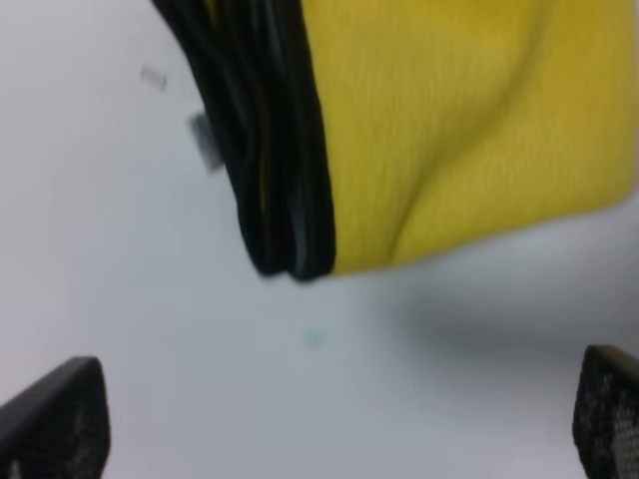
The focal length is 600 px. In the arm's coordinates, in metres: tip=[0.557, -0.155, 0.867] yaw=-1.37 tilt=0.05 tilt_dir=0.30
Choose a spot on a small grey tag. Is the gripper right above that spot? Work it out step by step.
Small grey tag: pixel (205, 140)
Where the gripper would land: (328, 207)
Offset right in the picture: about -0.049 m
Offset up in the picture: about 0.027 m
Picture right, in the arm's axes = (cos(yaw), sin(yaw)) = (cos(-1.37), sin(-1.37)) = (0.199, -0.980)
Picture up, in the arm's axes = (-sin(yaw), cos(yaw)) = (0.980, 0.199)
Move = offset right * picture right + offset up * picture up = -0.049 * (0.199, -0.980) + 0.027 * (0.980, 0.199) = (0.017, 0.053) m
New position = tip + move = (0.557, -0.155) + (0.017, 0.053) = (0.574, -0.102) m
Distance to move = sqrt(0.017^2 + 0.053^2) = 0.056 m
Lined up (within 0.02 m)? 0.056 >= 0.02, so no
